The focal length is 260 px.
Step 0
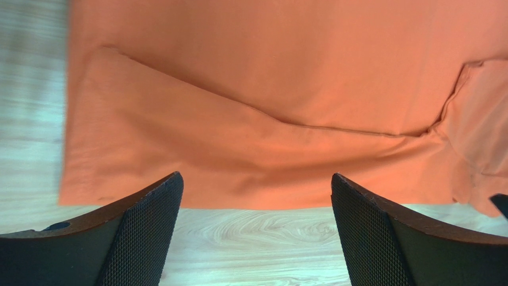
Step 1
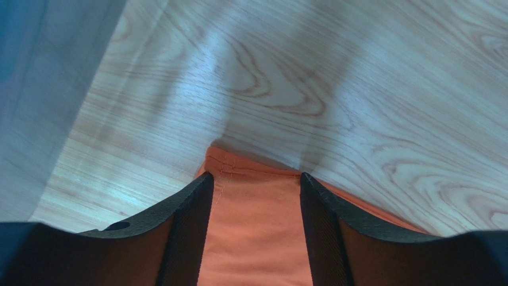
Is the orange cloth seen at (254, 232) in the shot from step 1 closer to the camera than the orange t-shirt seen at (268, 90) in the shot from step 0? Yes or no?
yes
